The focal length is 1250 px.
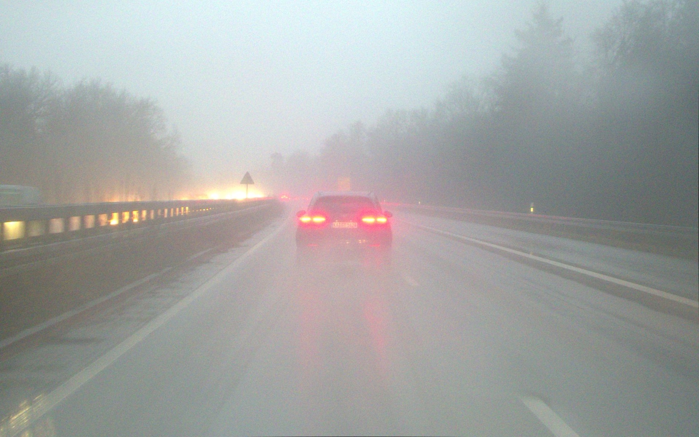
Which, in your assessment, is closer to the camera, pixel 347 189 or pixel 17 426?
pixel 17 426

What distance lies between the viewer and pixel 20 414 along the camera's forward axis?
8.50 m

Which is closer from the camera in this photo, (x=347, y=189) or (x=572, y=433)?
(x=572, y=433)

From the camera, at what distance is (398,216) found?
22.6 meters

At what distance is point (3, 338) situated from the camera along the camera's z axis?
38.0ft

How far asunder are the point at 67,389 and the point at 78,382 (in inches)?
17.1

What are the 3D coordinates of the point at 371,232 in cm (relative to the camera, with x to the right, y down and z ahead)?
(44, 32, 2276)

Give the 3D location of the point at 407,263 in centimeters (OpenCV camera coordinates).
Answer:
(110, 90, 2288)

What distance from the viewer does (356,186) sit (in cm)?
2268

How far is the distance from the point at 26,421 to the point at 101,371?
2.39 meters

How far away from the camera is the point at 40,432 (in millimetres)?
8015

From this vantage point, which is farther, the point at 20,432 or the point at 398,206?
the point at 398,206

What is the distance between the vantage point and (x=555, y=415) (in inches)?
343

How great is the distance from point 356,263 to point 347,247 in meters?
0.34

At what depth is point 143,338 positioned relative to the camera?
1334cm

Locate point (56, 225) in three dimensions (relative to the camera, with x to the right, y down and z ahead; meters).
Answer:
(-4.42, 0.17, 18.95)

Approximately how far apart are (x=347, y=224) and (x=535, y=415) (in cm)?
1417

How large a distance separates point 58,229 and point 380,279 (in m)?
6.19

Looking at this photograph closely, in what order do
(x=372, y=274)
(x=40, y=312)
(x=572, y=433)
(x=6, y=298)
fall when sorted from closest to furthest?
(x=572, y=433)
(x=6, y=298)
(x=40, y=312)
(x=372, y=274)

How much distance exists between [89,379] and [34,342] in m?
2.04

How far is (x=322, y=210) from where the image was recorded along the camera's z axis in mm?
22763

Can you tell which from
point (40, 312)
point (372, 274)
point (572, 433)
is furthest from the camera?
point (372, 274)

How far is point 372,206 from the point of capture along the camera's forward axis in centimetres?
2277
